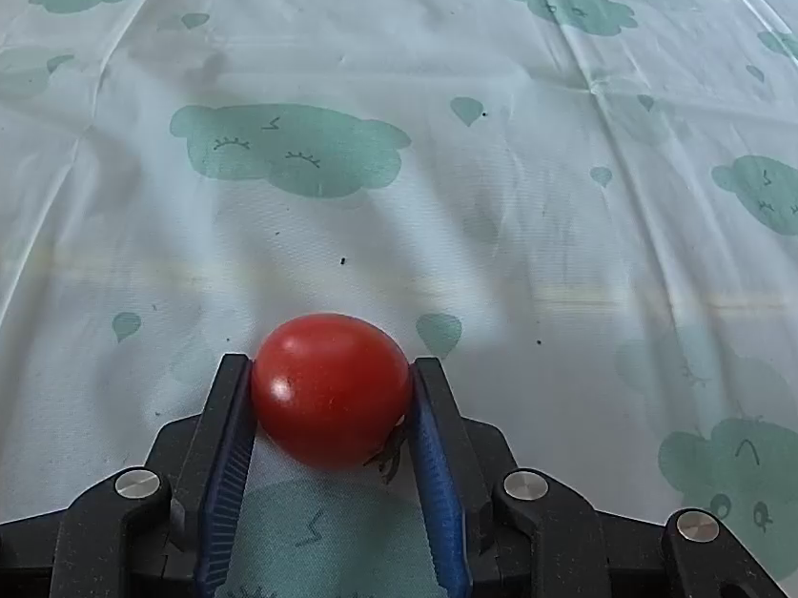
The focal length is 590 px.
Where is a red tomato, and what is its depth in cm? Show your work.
Pixel: (326, 378)
Endpoints: (263, 341), (390, 431)
Size in pixels = √((390 − 263)² + (431 − 341)²) = 156 px
Actual size ≈ 2.9 cm
Depth = focal length × actual size ÷ size in pixels = 590 × 2.9 ÷ 156 = 11.0 cm
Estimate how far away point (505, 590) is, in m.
0.061
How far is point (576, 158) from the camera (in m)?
0.178
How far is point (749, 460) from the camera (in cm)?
11.2
